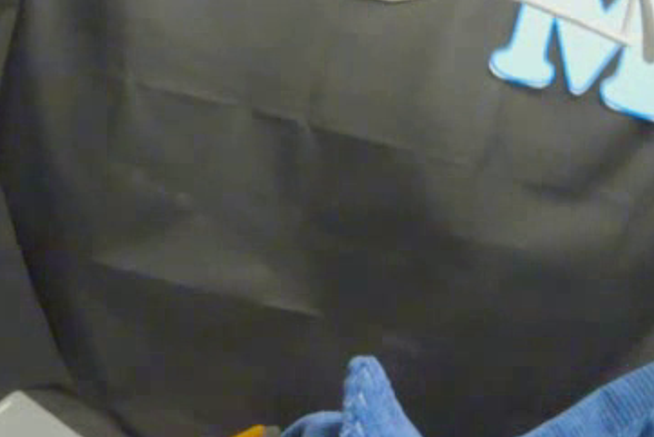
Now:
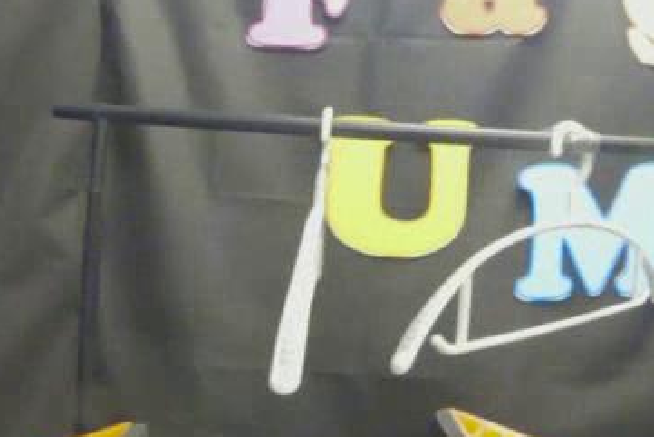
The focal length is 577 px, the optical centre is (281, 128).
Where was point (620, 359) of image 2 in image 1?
[590, 178]
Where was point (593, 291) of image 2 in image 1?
[575, 88]
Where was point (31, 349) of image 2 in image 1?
out of view
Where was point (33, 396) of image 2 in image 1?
out of view
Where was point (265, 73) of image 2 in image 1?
out of view
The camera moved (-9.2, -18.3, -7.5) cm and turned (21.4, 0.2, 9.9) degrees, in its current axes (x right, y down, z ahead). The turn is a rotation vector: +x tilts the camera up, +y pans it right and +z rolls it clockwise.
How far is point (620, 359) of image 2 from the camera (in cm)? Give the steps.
In image 1: (590, 178)
Lens distortion: too large to triangulate
Depth ~ 90.6 cm
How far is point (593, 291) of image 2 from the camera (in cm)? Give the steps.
In image 1: (575, 88)
Lens distortion: too large to triangulate
Depth ~ 96.4 cm
